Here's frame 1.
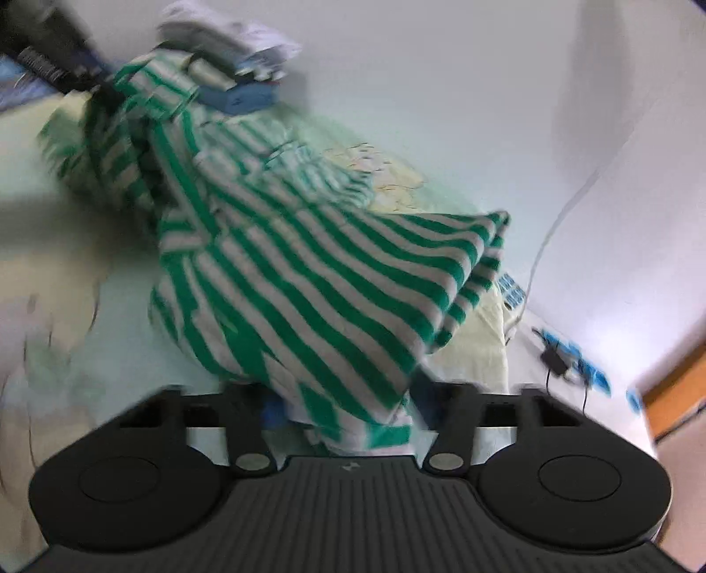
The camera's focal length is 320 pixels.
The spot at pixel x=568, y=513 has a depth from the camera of 1.5 inches.
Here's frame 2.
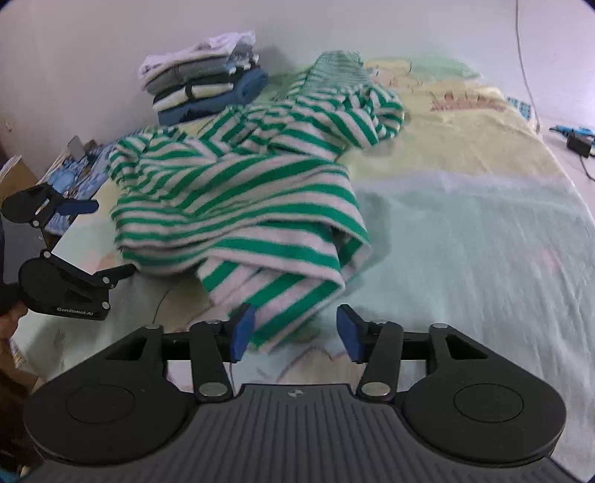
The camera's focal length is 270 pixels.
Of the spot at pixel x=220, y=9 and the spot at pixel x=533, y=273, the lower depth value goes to the spot at pixel x=533, y=273.
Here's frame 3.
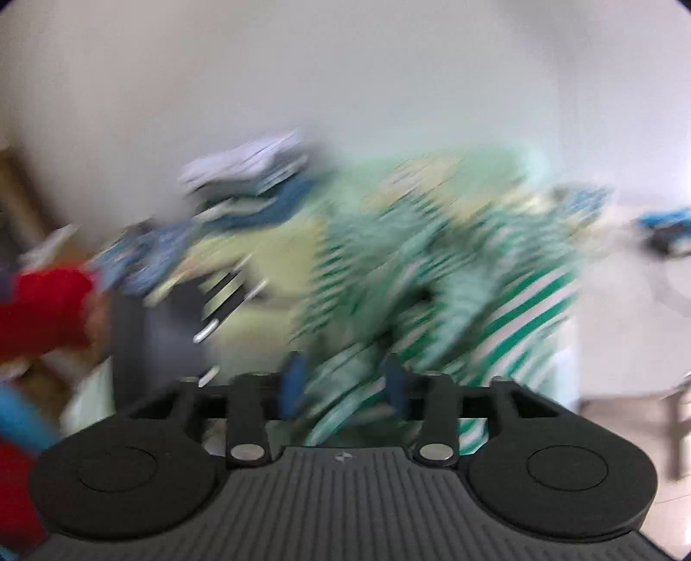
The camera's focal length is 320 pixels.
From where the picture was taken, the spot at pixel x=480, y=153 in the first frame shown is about 23.5 inches away.
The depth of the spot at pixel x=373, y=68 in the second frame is 20.0 inches.
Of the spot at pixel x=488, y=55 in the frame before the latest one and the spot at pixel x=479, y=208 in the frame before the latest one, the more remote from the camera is the spot at pixel x=488, y=55 in the frame before the latest one.
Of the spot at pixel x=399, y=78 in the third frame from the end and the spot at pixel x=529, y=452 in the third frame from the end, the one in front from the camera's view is the spot at pixel x=529, y=452 in the third frame from the end.
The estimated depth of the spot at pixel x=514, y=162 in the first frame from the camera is 23.0 inches.
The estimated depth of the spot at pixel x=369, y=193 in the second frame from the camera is 9.5 inches.
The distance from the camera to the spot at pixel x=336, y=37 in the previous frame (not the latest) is 21.3 inches.
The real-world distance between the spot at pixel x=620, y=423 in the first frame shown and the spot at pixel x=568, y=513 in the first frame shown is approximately 33.8 inches.
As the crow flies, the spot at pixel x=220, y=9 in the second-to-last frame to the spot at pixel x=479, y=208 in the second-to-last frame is 29.0 inches.
